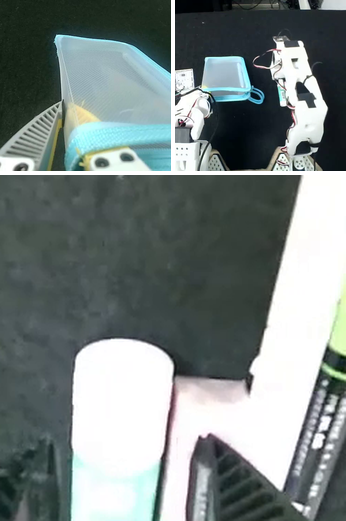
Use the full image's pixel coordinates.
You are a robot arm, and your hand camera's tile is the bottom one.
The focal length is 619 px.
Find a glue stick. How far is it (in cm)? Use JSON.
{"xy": [114, 493], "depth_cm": 13.7}
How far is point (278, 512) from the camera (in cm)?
10.7
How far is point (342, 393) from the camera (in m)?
0.128
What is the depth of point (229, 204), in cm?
11.7
